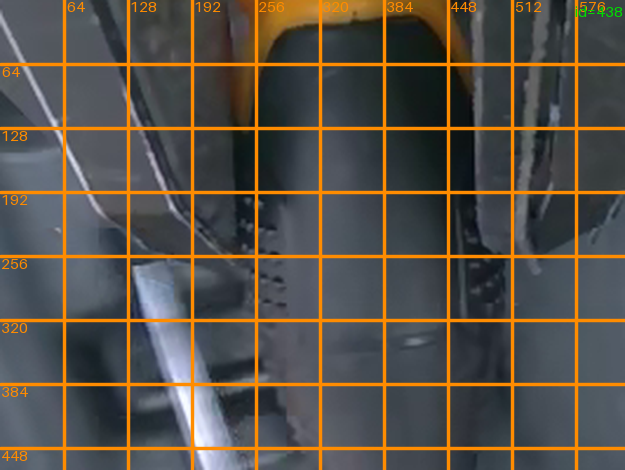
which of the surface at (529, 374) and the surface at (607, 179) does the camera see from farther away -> the surface at (529, 374)
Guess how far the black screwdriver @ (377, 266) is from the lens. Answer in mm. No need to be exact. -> around 86 millimeters
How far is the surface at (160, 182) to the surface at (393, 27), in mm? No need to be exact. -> around 26 millimeters
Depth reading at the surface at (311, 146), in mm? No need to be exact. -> around 86 millimeters
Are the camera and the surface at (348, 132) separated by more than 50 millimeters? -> yep
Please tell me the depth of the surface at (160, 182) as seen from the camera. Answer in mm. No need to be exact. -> around 76 millimeters
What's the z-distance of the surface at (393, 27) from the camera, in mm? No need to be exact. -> around 85 millimeters
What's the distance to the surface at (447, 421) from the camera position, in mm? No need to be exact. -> around 91 millimeters
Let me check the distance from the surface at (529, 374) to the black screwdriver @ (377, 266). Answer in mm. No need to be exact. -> around 80 millimeters
